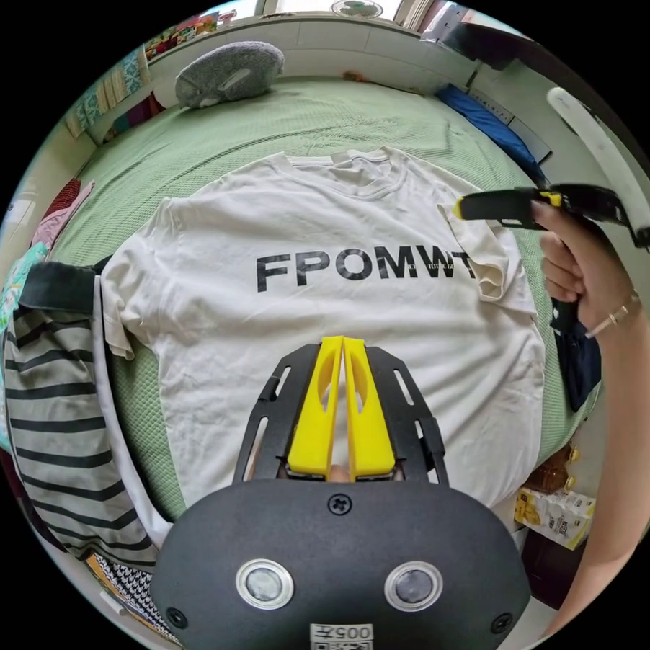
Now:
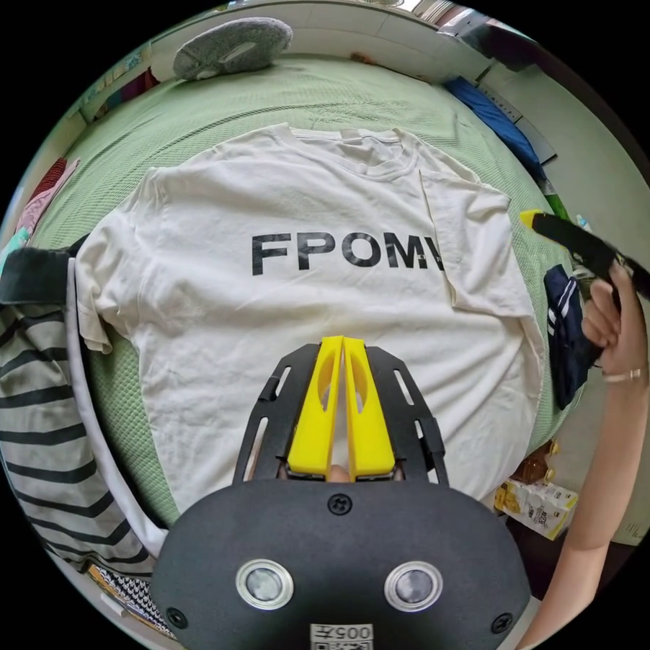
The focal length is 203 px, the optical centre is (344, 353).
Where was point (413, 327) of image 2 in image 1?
[406, 332]
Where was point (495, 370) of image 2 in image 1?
[495, 372]
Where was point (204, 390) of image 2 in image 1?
[215, 392]
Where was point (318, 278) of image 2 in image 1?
[315, 292]
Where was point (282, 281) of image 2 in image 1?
[283, 296]
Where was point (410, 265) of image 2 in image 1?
[400, 275]
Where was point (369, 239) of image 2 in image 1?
[361, 254]
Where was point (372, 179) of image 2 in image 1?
[363, 199]
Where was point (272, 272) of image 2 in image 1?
[274, 289]
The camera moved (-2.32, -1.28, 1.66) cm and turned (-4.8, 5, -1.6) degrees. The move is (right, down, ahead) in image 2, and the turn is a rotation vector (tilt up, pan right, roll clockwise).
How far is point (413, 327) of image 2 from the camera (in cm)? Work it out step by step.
Match in image 1: (406, 332)
Lens distortion: small
Without the rotation = (406, 332) rotated by (4.8, -5, 1.6) degrees = (388, 317)
Disparity in x = 388 - 413 = -25 px
Pixels from centre = 388 - 344 = 44 px
Depth = (focal length * move right - pixels from centre * move ahead) / disparity = (203 * (-2.32) - 44 * 1.66) / (-25) = (-470.96 - 73.04) / (-25) = -544 / (-25) = 21.8 cm
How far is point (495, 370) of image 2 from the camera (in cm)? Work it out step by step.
Match in image 1: (495, 372)
Lens distortion: too large to triangulate
Estimated depth ≈ 23.7 cm
